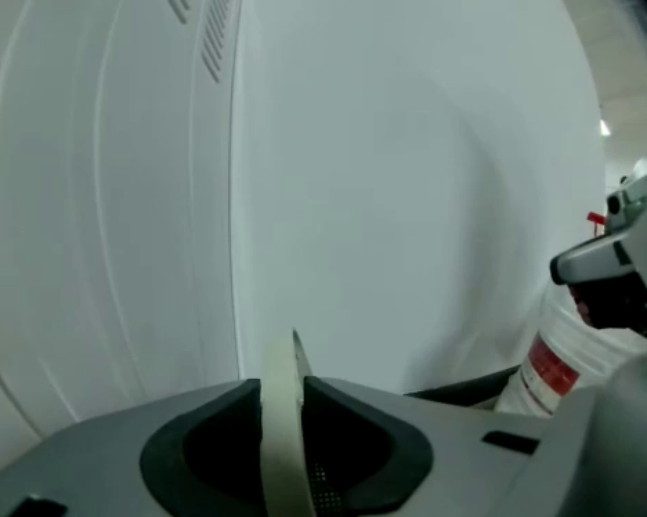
Can you tell how far pixel <273, 321> is from the camera? Measure in meters. Answer in JSON.
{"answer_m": 0.263}

Along the viewing direction, how far away is pixel <326, 132>? Measure in meters. Answer in JSON.
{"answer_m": 0.229}

Is pixel <386, 308> at less than 0.13 m from the camera? Answer in JSON.
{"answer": false}

For this image, is pixel <418, 198> less than 0.5 m away from the camera? Answer in JSON.
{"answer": true}

